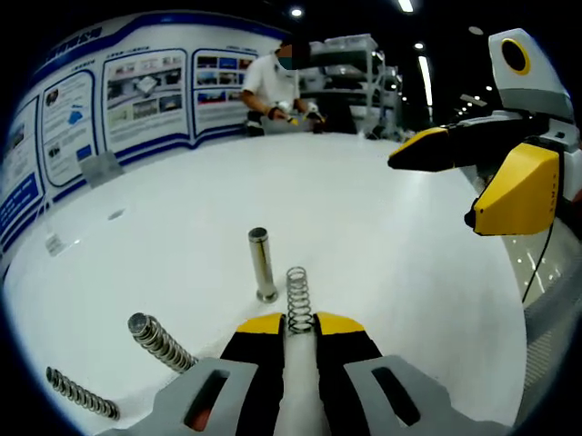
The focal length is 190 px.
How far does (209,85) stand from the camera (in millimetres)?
1643

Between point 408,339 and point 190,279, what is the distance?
18.2 centimetres

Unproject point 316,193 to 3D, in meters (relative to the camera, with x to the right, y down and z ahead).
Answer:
(0.036, -0.048, 0.313)

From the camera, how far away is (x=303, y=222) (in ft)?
0.77

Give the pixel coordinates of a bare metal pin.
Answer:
(261, 263)

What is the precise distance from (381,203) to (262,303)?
0.771 ft

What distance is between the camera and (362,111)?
301.2 cm

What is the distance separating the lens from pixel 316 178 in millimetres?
378

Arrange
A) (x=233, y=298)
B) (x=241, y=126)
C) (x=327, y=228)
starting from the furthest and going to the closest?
(x=241, y=126) > (x=327, y=228) > (x=233, y=298)

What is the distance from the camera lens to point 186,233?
0.691 ft

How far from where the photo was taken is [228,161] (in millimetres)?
540

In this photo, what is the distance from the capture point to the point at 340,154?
60.7cm

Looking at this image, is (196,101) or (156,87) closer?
(156,87)

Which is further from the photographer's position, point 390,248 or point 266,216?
point 266,216

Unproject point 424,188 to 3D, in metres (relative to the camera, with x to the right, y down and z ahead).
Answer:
(0.291, -0.077, 0.359)

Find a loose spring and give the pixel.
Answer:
(297, 298)

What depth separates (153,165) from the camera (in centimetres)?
64.0

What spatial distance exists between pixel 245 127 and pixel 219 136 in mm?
423

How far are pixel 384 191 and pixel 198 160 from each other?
60.0 cm
